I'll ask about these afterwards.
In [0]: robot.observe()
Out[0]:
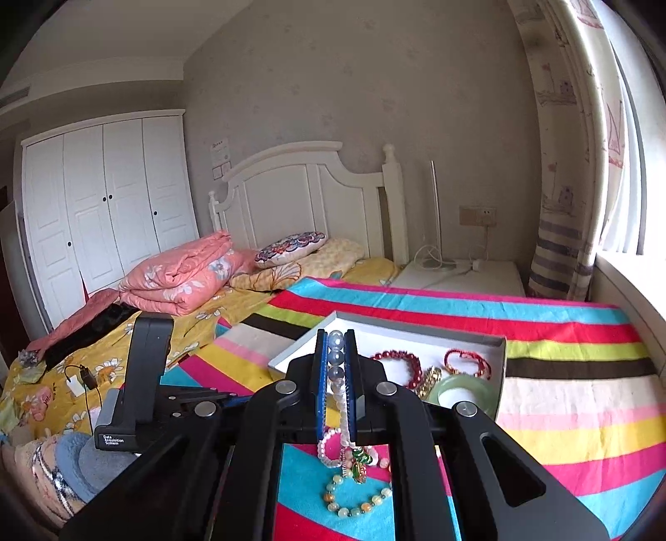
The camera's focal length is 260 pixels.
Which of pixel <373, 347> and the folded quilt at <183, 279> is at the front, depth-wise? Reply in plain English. Of pixel <373, 347> and the folded quilt at <183, 279>, nearest the camera position is pixel <373, 347>.
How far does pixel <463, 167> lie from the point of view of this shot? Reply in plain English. From where the picture was taken, pixel <463, 167> is about 38.0 in away.
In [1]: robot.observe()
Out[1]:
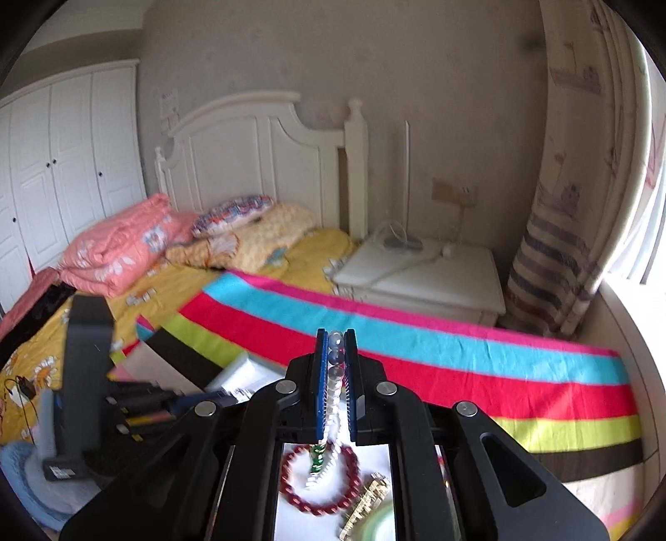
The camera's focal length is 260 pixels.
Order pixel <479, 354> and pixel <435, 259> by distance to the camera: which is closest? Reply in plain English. Depth-wise, of pixel <479, 354> and pixel <435, 259>, the nearer is pixel <479, 354>.
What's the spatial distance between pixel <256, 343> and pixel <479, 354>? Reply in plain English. From pixel <256, 343> to pixel <479, 354> it is 12.5 in.
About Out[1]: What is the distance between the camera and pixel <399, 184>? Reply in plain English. The distance from the camera to pixel <399, 184> is 37.3 in.
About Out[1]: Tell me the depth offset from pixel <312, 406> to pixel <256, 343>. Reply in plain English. The depth gap between pixel <312, 406> and the farther pixel <256, 343> is 11.0 in.
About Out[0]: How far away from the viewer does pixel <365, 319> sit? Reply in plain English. The depth at pixel <365, 319> is 16.7 in.
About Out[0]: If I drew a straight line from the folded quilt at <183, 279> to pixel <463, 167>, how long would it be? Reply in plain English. From the folded quilt at <183, 279> to pixel <463, 167> it is 53.6 in.
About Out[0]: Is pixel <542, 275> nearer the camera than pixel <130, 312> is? Yes
